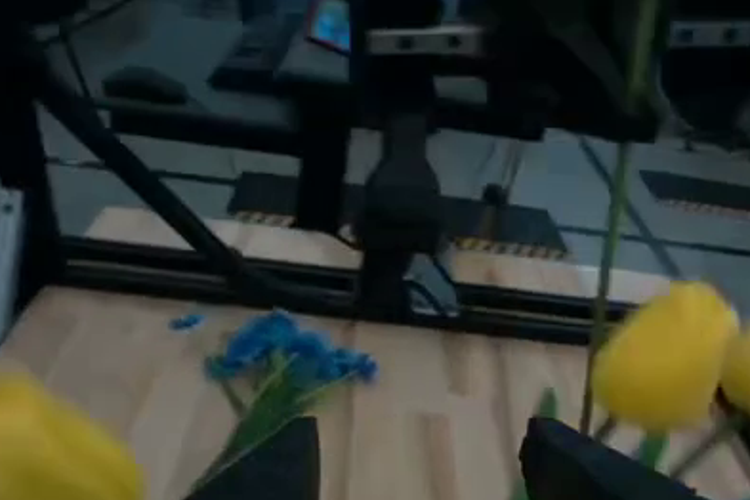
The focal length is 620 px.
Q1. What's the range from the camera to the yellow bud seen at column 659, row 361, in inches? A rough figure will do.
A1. Approximately 7 inches.

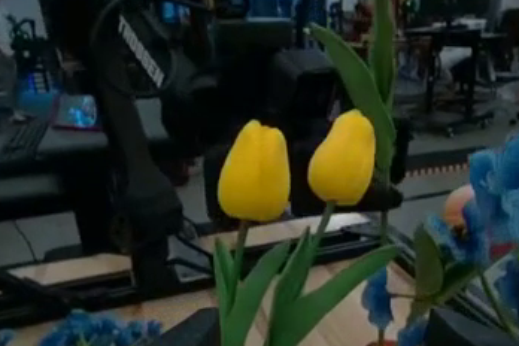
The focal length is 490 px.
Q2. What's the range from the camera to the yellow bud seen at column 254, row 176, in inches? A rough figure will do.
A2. Approximately 9 inches.

